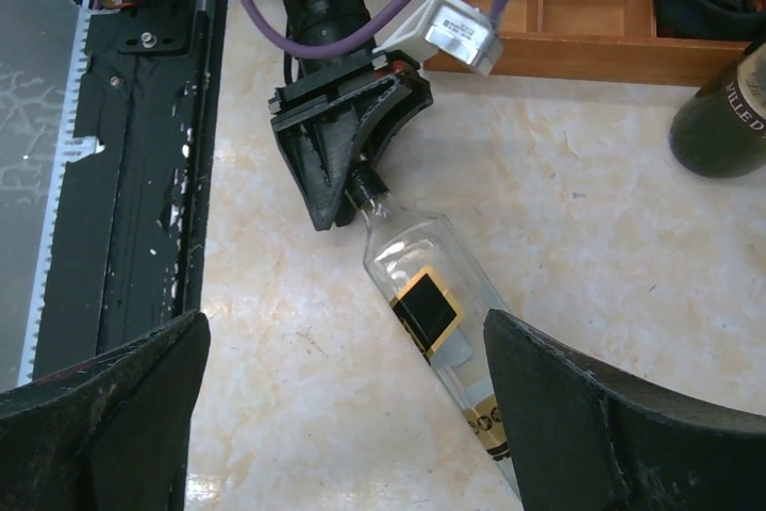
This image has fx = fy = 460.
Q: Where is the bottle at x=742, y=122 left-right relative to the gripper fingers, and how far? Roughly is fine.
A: Right 26 centimeters.
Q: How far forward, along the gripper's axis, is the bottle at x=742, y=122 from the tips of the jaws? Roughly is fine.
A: 18 centimeters.
